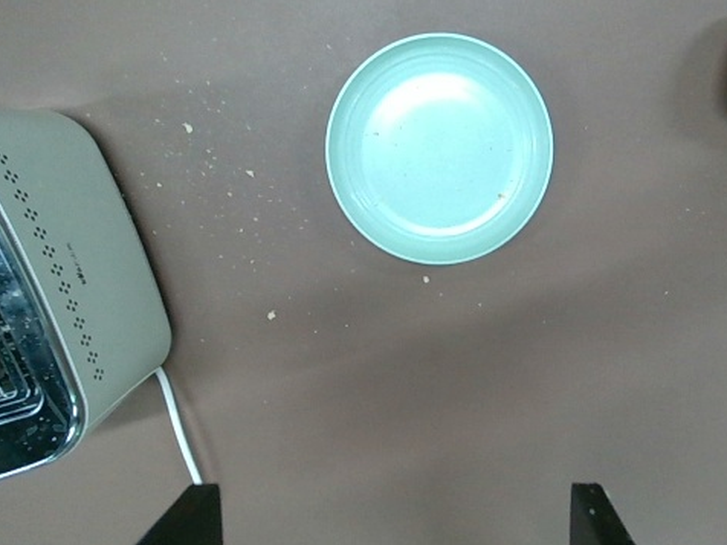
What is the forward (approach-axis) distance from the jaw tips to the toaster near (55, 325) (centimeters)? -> 22.2 centimeters
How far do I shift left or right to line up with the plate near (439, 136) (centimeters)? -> 1.3 centimeters right
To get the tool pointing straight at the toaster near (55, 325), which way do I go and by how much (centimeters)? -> 23.9 centimeters left; 0.8 centimeters up
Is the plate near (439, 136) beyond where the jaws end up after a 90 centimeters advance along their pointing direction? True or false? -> false
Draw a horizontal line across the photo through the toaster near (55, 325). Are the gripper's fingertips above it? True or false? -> false
